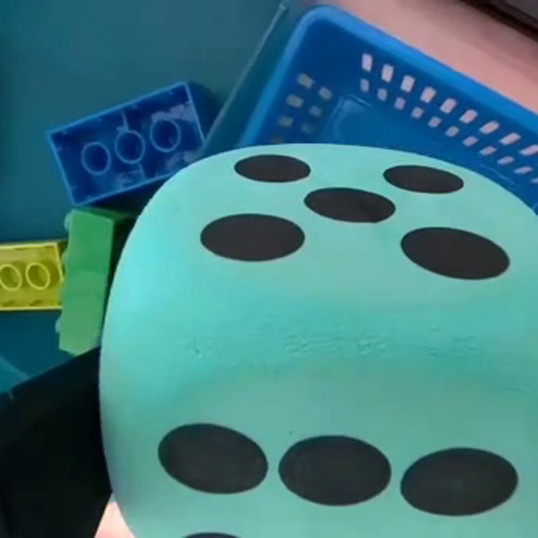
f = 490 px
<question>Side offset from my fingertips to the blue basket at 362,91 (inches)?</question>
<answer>0.7 in right.</answer>
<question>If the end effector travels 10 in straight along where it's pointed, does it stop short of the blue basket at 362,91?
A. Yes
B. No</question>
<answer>B</answer>
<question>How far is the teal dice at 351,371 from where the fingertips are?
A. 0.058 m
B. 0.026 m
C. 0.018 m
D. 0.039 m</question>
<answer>D</answer>
